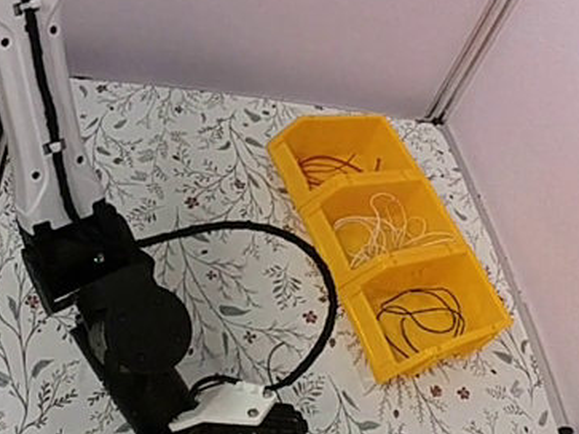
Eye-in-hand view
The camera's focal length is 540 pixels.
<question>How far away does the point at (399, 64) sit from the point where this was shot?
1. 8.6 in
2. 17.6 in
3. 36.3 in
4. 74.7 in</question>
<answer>3.</answer>
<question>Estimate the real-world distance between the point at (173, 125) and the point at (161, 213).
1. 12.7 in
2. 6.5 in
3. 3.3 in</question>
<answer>2.</answer>
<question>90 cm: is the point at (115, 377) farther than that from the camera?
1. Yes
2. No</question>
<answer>2.</answer>
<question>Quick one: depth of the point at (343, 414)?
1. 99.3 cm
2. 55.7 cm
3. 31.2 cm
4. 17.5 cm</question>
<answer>2.</answer>
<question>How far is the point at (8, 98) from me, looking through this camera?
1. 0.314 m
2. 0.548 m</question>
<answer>1.</answer>
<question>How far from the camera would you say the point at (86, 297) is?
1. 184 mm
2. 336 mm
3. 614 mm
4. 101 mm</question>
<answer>2.</answer>
